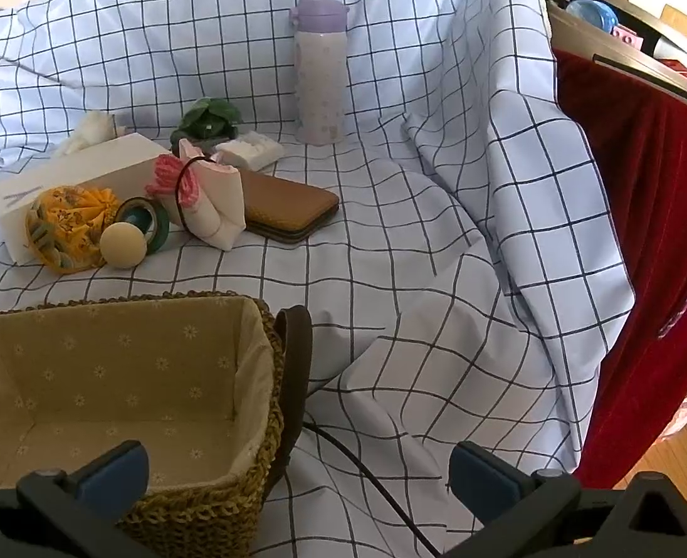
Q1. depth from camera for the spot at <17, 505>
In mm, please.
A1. Depth: 62 mm.

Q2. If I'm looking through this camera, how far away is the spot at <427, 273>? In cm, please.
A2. The camera is 36.9 cm from the spot at <427, 273>.

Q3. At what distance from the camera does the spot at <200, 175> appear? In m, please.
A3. Looks like 0.334 m.

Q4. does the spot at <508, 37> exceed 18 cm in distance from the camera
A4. yep

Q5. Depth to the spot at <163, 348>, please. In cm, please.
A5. The camera is 30.8 cm from the spot at <163, 348>.

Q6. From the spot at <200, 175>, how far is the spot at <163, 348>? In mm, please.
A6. Straight line: 131 mm.

